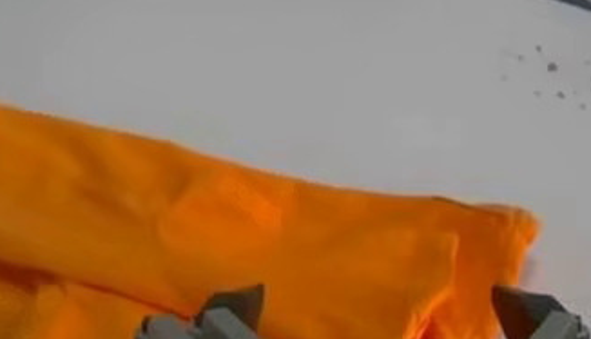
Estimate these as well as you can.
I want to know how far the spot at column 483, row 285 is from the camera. Depth: 31.7 cm.
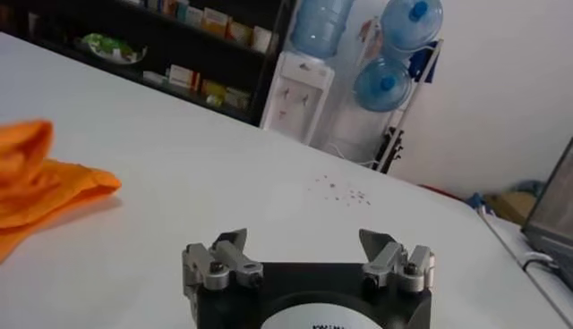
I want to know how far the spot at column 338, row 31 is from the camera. Depth: 149.5 cm.
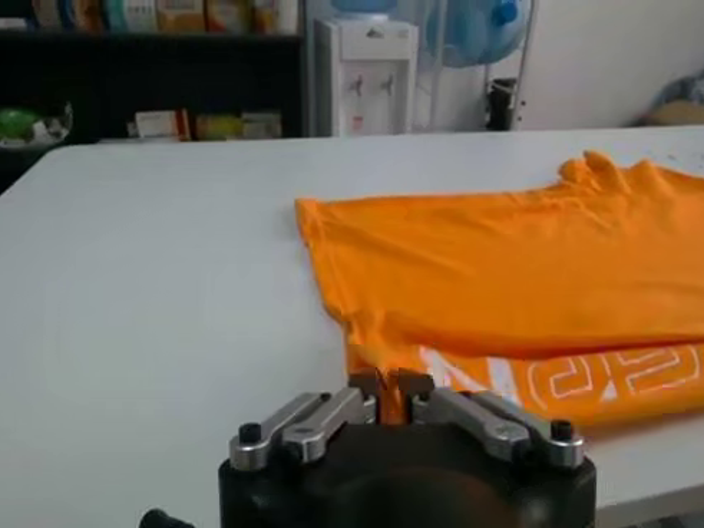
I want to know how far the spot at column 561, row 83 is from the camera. Depth: 214.0 cm.
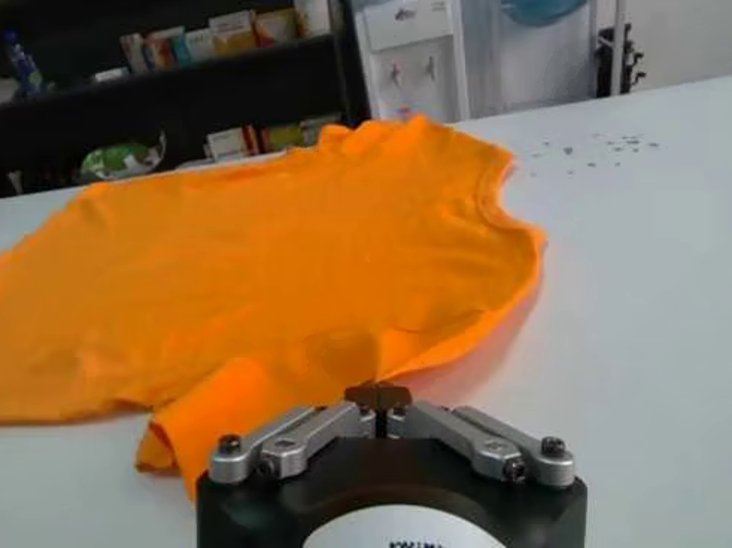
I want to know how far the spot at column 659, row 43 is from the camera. Depth: 169.8 cm.
